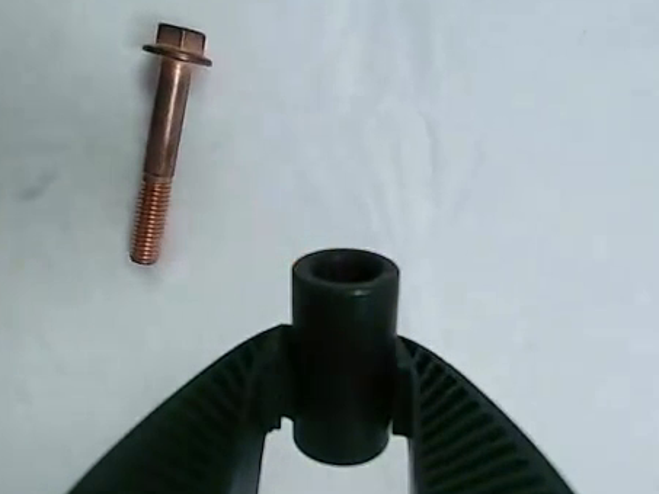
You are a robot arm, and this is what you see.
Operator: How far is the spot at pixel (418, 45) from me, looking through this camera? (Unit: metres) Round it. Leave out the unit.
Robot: 0.21
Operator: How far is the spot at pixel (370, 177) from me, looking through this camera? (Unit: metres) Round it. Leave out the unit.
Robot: 0.21
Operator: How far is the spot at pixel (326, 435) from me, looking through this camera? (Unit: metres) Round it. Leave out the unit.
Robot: 0.13
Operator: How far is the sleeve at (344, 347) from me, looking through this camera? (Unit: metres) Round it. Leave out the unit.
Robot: 0.12
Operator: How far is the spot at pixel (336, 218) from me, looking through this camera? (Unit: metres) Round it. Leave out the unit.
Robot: 0.22
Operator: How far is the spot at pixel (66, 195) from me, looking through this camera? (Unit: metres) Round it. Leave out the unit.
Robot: 0.22
